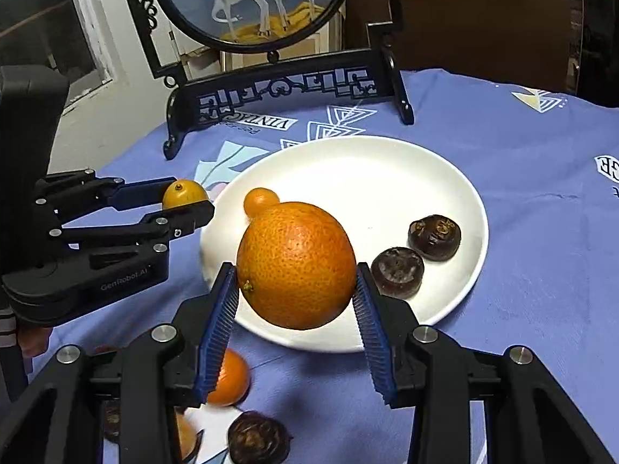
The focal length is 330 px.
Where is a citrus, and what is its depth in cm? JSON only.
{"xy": [185, 194], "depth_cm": 21.5}
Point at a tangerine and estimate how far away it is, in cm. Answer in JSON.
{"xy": [230, 378], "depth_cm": 18.8}
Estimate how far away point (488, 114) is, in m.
0.43
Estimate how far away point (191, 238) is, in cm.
34.6
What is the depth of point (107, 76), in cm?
124.1
